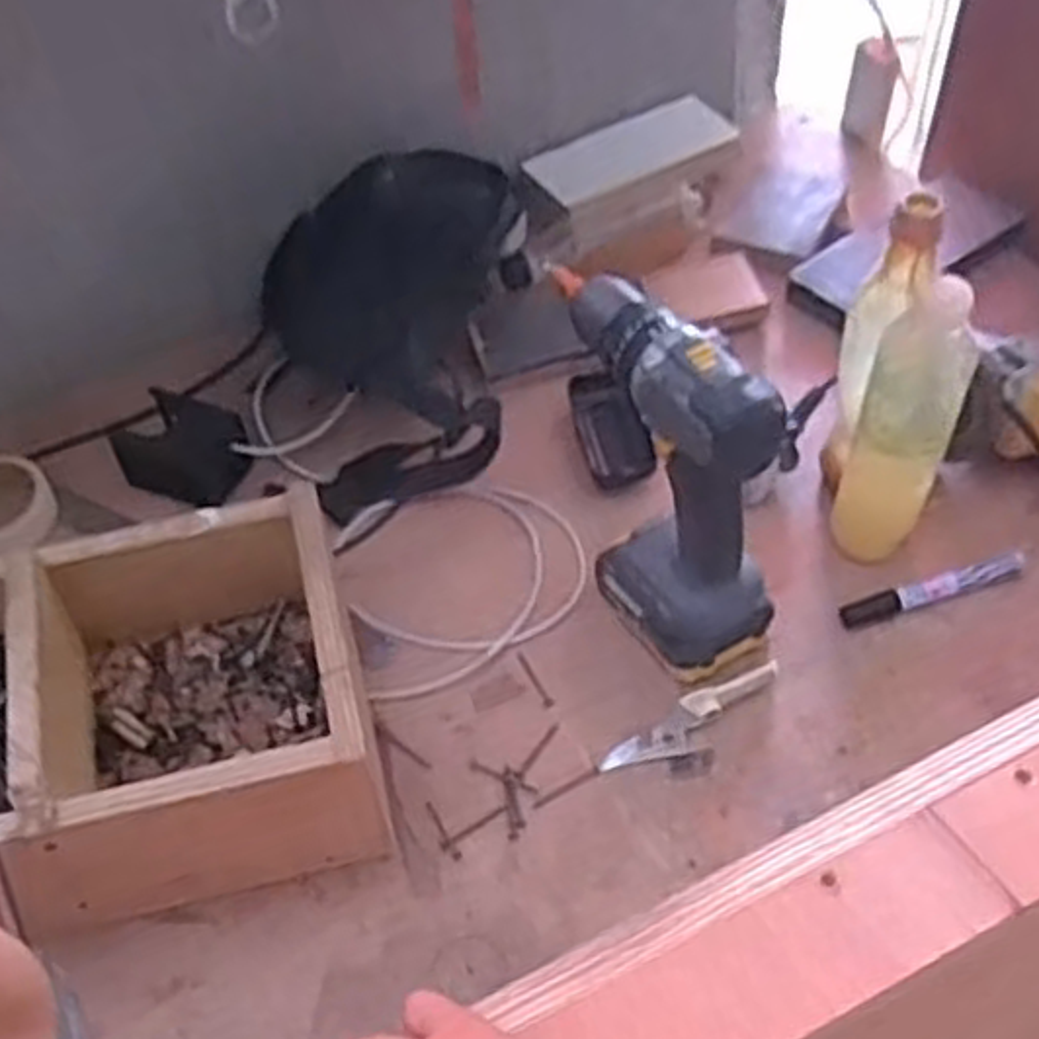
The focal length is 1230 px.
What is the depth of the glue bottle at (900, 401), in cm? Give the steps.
Opposite edges: (944, 214), (834, 546)
Physical size across the line of sight ≈ 22.8 cm
Size in the image = √((944 − 834)² + (546 − 214)²) = 350 px
Depth = focal length × physical size / size in the image = 1230 × 22.8 / 350 = 80.1 cm
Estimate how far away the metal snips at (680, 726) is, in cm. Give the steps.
Opposite edges: (617, 772), (771, 658)
Physical size across the line of sight ≈ 12.2 cm
Size in the image = √((771 − 617)² + (772 − 658)²) = 192 px
Depth = focal length × physical size / size in the image = 1230 × 12.2 / 192 = 78.2 cm
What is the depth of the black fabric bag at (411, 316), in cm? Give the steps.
Opposite edges: (395, 152), (395, 508)
Physical size across the line of sight ≈ 27.2 cm
Size in the image = 508 − 152 = 356 px
Depth = focal length × physical size / size in the image = 1230 × 27.2 / 356 = 94.0 cm
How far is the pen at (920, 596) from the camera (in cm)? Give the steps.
Opposite edges: (839, 620), (1024, 563)
Physical size across the line of sight ≈ 13.1 cm
Size in the image = √((1024 − 839)² + (620 − 563)²) = 194 px
Depth = focal length × physical size / size in the image = 1230 × 13.1 / 194 = 83.1 cm
